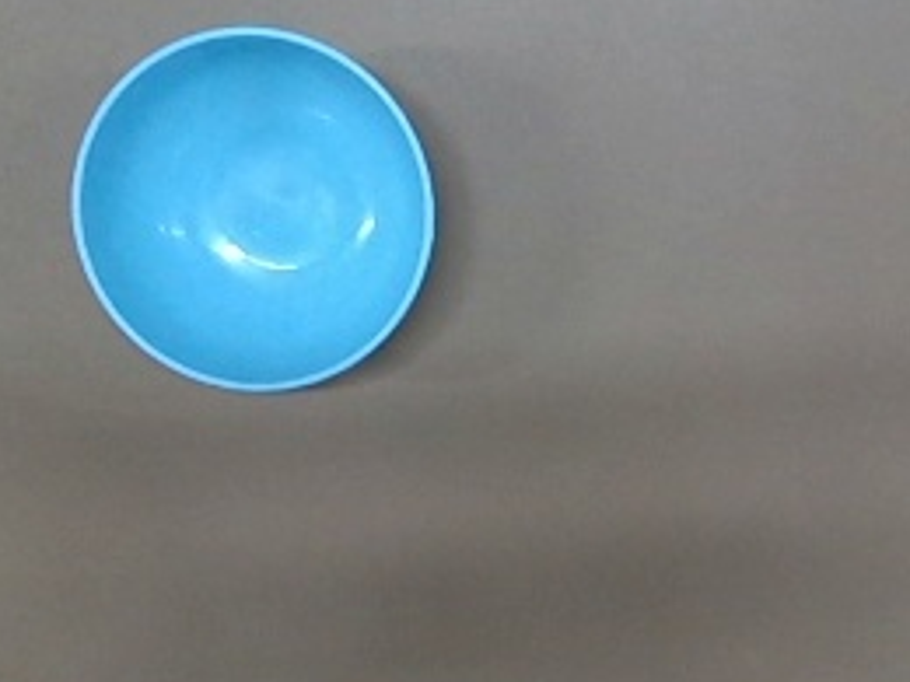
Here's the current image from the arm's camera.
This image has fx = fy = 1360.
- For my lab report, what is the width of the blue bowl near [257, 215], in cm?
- I'd say 13.4 cm.
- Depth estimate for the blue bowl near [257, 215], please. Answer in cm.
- About 54.7 cm from the camera.
